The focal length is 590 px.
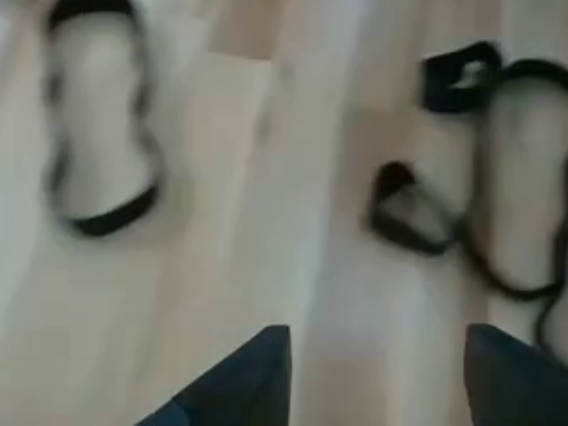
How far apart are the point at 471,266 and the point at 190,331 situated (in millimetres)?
140

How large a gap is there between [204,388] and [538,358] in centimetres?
5.1

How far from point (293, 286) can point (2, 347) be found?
0.428 feet

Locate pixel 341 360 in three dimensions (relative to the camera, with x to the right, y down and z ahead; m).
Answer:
(0.027, 0.067, 0.262)

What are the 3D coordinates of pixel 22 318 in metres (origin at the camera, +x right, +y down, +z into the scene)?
(-0.116, 0.047, 0.267)

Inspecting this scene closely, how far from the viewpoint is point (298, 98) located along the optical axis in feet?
1.07

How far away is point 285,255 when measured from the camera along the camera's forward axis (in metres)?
0.28

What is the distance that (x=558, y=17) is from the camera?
364 mm

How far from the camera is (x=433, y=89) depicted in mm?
316

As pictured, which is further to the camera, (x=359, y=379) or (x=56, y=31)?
(x=56, y=31)

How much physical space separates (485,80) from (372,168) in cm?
8.8

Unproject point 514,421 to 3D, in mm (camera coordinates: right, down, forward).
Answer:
(33, 30, 80)

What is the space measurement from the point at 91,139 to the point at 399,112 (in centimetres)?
16.4

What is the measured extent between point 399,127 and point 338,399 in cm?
15.2

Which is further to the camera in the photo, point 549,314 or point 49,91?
point 49,91

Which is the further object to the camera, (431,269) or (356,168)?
(356,168)

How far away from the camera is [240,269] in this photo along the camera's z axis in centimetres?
28.1

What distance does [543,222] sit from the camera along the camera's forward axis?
298mm

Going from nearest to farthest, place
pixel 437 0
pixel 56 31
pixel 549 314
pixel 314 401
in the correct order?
pixel 314 401, pixel 549 314, pixel 56 31, pixel 437 0

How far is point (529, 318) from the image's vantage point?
0.27 meters

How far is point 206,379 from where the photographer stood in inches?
3.16

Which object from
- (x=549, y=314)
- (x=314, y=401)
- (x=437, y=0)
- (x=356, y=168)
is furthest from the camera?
(x=437, y=0)

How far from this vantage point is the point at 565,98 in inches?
13.19
